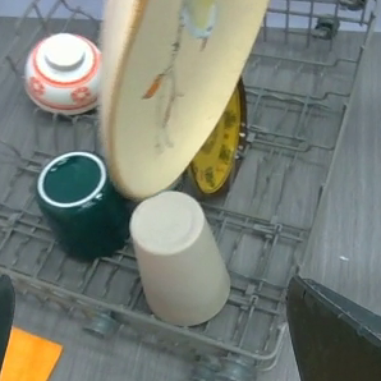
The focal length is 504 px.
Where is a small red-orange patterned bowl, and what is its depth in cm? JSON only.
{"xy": [64, 72], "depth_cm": 61.8}
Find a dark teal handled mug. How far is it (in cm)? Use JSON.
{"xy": [76, 191], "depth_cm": 49.0}
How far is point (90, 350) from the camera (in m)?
0.506
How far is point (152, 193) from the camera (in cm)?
27.0
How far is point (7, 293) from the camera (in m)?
0.143
